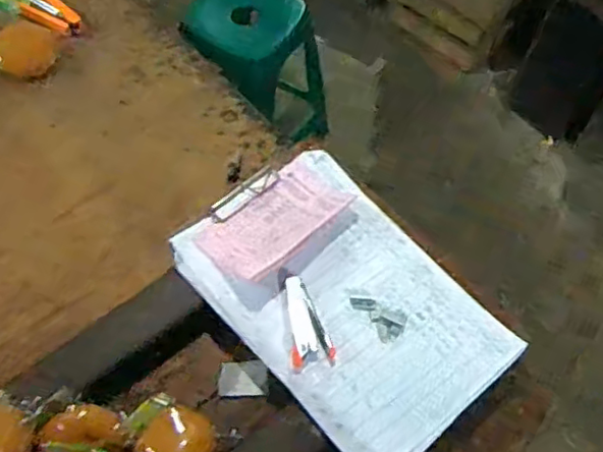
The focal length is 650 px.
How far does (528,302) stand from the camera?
1690mm

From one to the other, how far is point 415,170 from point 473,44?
1.328ft

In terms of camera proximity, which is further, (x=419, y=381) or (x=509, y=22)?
(x=509, y=22)

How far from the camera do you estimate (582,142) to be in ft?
6.10

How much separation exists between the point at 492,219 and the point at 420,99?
45.5 cm

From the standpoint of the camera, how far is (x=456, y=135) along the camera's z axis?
6.502ft

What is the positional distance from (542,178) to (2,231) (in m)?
1.45

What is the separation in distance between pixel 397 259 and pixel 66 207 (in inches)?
16.06

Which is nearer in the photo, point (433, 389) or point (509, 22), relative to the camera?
point (433, 389)

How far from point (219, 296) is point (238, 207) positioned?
0.379 ft

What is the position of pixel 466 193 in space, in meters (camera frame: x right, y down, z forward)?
(0.488, -0.095, 1.930)

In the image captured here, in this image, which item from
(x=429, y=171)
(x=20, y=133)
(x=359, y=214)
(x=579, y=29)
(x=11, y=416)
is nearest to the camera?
(x=11, y=416)

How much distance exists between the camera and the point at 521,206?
1.81 meters

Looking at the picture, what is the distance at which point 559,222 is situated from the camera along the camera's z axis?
1733mm

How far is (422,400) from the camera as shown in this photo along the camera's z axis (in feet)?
2.08

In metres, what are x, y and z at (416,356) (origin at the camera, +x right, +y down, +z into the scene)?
(0.117, 0.134, 0.659)

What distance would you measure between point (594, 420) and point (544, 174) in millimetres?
678

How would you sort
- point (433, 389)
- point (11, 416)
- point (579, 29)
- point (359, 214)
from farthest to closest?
point (579, 29) > point (359, 214) > point (433, 389) > point (11, 416)

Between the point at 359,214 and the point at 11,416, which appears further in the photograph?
the point at 359,214

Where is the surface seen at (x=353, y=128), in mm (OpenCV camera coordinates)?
(167, -310, 2076)

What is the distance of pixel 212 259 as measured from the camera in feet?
2.28

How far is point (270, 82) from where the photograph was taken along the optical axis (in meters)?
1.52

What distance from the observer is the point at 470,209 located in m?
1.91
